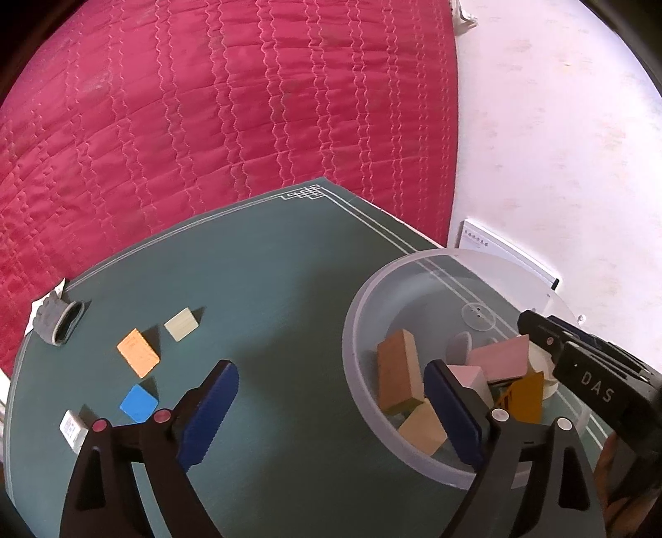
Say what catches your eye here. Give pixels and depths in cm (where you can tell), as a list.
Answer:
- clear bowl (360, 372)
- green table (265, 256): 31.6 cm
- blue block (138, 403): 15.4 cm

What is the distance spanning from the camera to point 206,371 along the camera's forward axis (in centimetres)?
19.5

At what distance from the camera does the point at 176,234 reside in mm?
394

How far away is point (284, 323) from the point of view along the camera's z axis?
233 mm

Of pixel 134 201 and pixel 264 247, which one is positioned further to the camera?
pixel 134 201

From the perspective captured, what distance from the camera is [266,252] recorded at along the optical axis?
32.3 centimetres

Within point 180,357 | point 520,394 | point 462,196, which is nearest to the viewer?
point 520,394

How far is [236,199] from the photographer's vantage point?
0.47 meters

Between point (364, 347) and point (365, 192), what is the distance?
20.27 inches

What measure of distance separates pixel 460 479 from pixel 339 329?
0.16 metres

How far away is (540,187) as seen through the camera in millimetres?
500

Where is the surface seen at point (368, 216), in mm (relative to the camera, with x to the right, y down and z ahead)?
(55, -113, 375)

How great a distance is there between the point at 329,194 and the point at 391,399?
0.39 meters

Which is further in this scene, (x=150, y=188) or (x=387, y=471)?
(x=150, y=188)

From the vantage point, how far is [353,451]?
14.5 cm

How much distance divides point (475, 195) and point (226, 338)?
0.85 metres

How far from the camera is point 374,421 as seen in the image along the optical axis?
130mm

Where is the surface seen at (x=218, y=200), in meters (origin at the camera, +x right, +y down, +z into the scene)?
(-0.230, -0.183, 0.455)
